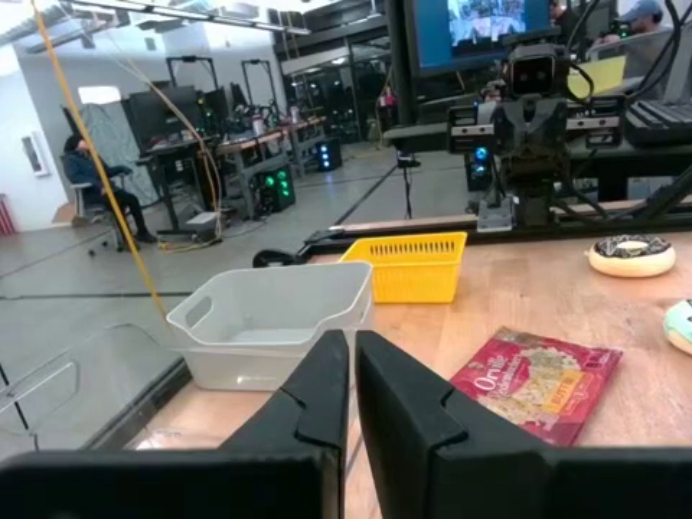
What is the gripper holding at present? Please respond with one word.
Nothing

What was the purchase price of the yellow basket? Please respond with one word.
Unknown

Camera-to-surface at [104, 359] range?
37.8 centimeters

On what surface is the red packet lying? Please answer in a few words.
On the wooden tabletop

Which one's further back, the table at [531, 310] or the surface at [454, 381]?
The table at [531, 310]

